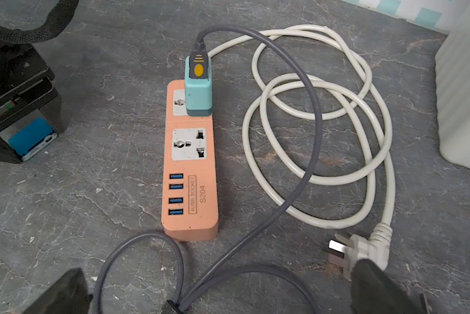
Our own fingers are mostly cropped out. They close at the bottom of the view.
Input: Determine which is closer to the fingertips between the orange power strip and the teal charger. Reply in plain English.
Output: Among the orange power strip and the teal charger, the end effector's fingertips are closer to the orange power strip.
